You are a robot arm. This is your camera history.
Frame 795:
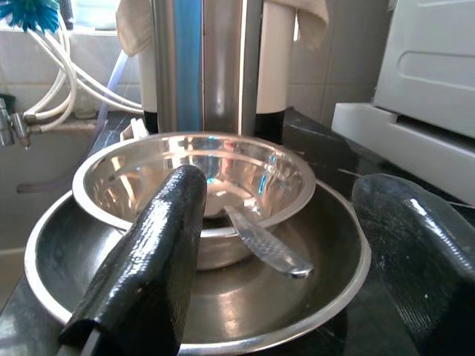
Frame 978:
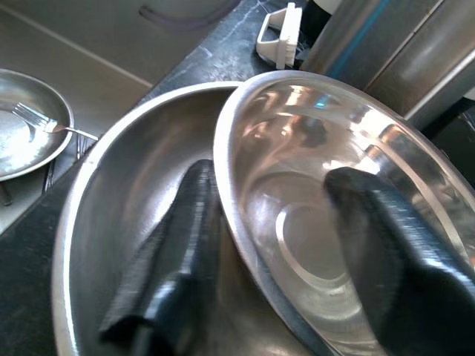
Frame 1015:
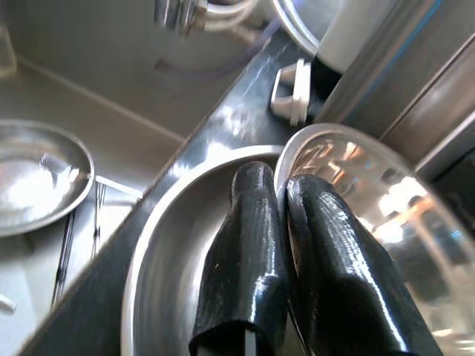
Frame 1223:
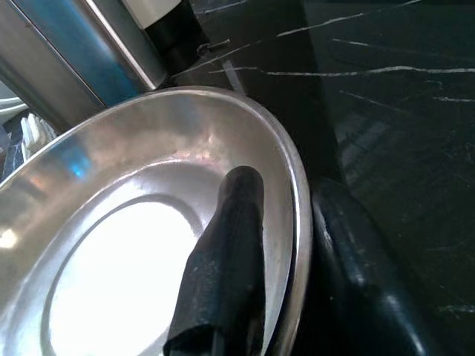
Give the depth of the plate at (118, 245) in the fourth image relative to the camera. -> 6.3 inches or so.
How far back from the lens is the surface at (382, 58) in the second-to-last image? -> About 8.0 inches.
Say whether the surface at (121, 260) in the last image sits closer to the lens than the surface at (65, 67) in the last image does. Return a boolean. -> true
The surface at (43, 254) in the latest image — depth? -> It's 7.0 inches away.
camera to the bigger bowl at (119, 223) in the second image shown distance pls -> Roughly 4.1 inches from the viewpoint.
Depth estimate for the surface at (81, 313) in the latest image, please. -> It's 5.5 inches away.
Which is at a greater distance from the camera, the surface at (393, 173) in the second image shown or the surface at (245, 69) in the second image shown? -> The surface at (245, 69) in the second image shown.
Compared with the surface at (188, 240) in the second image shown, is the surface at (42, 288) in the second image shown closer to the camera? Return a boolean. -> false
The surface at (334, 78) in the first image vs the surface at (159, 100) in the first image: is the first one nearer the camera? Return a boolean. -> false
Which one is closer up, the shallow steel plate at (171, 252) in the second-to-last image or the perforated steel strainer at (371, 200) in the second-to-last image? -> The shallow steel plate, I think.
